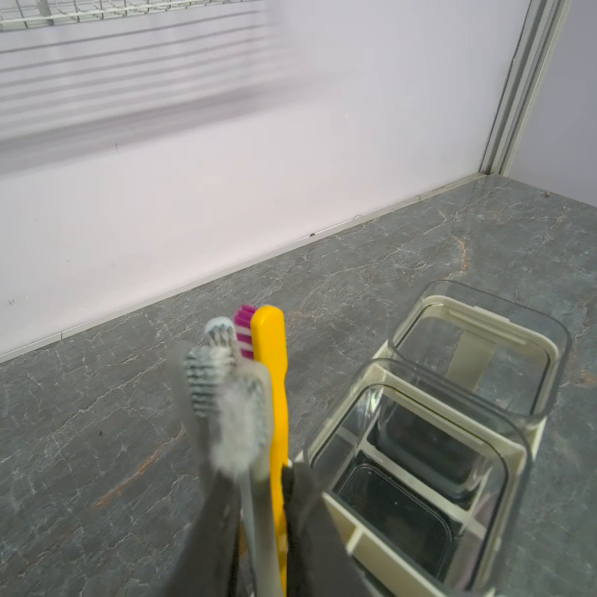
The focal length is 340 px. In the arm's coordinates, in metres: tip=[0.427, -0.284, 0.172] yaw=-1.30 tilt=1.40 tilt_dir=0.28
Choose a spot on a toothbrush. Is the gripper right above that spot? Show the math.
Toothbrush: at (259, 324)
Where the gripper would land: (255, 484)
Error right in the picture ≈ 0.005 m
Error up in the picture ≈ 0.033 m
Picture right, in the arm's axes = (cos(yaw), sin(yaw)) = (cos(-1.30), sin(-1.30)) = (0.267, -0.964)
Picture up, in the arm's axes = (-sin(yaw), cos(yaw)) = (0.964, 0.267)
Move = error right × picture right + error up × picture up = 0.005 × (0.267, -0.964) + 0.033 × (0.964, 0.267) = (0.033, 0.004) m
Target = tip + move = (0.427, -0.284) + (0.033, 0.004) = (0.460, -0.280) m
Distance to move = √(0.033² + 0.004²) = 0.033 m
Lined up (within 0.02 m)? 0.033 ≥ 0.02, so no
